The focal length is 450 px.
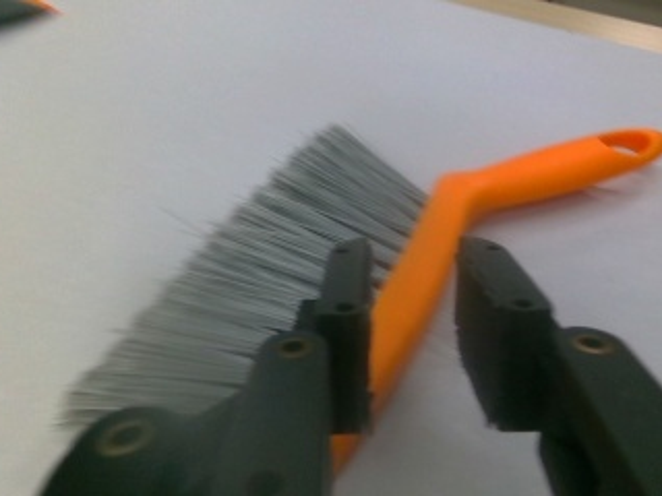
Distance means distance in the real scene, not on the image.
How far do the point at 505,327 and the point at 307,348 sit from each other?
0.033m

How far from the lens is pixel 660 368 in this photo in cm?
13.1

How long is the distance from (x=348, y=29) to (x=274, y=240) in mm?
177

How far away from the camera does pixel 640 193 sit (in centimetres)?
18.2

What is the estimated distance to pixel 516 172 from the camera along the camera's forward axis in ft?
0.565

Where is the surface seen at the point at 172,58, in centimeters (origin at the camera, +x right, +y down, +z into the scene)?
(-8.7, -10.6, 25.9)

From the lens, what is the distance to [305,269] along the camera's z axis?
6.45 inches

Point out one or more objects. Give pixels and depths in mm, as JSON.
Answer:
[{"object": "brush", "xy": [408, 290], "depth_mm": 128}]

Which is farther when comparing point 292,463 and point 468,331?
point 468,331

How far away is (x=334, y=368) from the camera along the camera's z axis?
3.09 inches

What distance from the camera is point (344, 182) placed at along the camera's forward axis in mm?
189

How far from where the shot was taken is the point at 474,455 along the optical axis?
118mm

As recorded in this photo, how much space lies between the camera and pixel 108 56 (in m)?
0.260

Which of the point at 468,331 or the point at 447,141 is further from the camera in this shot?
the point at 447,141

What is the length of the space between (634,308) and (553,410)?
0.105 m

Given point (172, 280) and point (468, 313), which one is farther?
point (172, 280)

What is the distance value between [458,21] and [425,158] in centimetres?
14.9

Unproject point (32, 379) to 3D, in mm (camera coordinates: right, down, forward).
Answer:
(-85, 38, 137)
